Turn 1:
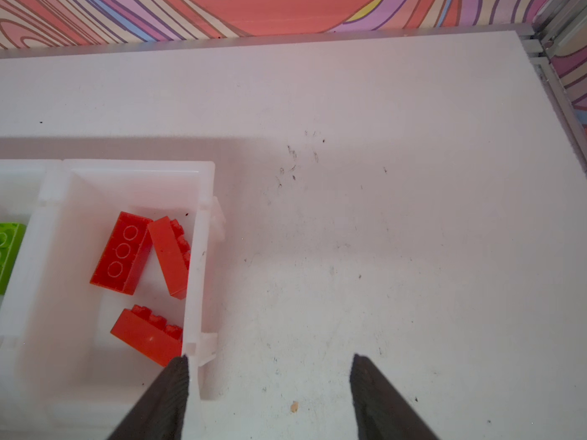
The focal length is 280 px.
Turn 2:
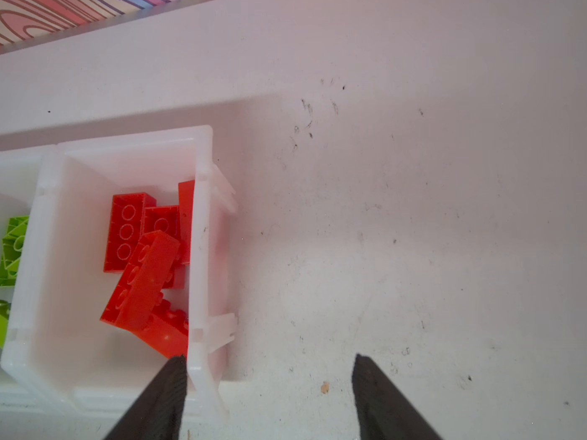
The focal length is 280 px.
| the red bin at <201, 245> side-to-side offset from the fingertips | 37 millimetres left |
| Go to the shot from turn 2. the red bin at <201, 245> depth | 170 millimetres |
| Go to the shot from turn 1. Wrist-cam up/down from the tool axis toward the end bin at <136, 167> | up |
